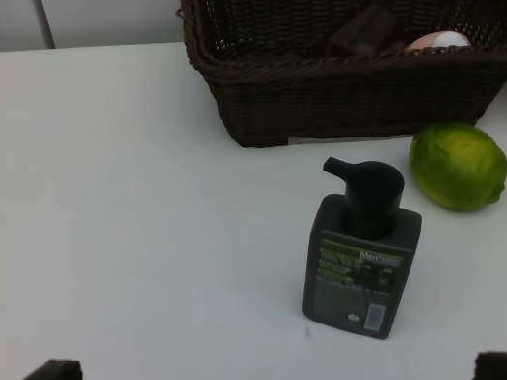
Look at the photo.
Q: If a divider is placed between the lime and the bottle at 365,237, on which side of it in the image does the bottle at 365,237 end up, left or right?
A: Left
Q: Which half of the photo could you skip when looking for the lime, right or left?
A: Left
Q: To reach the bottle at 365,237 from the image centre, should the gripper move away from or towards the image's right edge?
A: Towards
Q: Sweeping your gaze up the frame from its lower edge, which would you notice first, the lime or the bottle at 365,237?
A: The bottle
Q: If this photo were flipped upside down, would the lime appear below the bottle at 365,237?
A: Yes
